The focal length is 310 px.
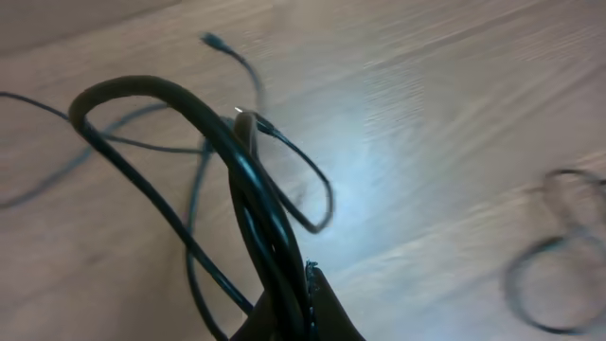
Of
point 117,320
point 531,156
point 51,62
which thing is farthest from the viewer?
point 531,156

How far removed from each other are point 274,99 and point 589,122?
415 millimetres

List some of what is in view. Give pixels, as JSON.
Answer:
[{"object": "lifted cables", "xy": [256, 208]}]

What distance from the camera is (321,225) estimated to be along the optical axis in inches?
13.82

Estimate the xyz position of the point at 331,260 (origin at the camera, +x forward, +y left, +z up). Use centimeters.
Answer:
(34.6, -3.1, -10.0)

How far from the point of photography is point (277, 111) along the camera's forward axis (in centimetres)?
36.9

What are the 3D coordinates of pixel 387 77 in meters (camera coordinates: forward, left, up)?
(0.388, -0.106, 0.119)

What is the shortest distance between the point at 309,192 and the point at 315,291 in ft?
0.93

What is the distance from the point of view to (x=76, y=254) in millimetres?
326

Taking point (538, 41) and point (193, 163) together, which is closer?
point (193, 163)

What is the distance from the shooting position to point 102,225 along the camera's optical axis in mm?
332

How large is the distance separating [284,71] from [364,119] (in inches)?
4.50

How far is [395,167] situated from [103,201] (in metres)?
0.33

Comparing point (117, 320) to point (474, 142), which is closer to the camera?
point (117, 320)

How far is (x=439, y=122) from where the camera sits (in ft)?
1.26

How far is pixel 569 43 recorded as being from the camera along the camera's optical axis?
42.0 centimetres

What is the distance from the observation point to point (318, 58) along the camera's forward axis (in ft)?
1.26

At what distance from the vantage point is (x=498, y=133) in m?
0.39
